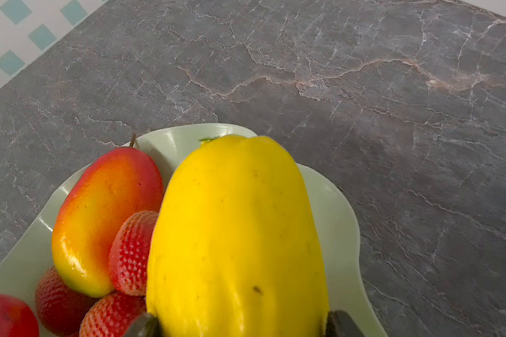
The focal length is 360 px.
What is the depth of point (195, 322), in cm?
8.1
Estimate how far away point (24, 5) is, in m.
0.524
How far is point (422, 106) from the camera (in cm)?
24.5
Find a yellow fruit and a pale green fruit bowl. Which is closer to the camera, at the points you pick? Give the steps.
Yellow fruit: pixel (236, 300), depth ~ 8.0 cm
Pale green fruit bowl: pixel (168, 144), depth ~ 22.4 cm
Comparison: 8.0 < 22.4
Closer to the camera: yellow fruit
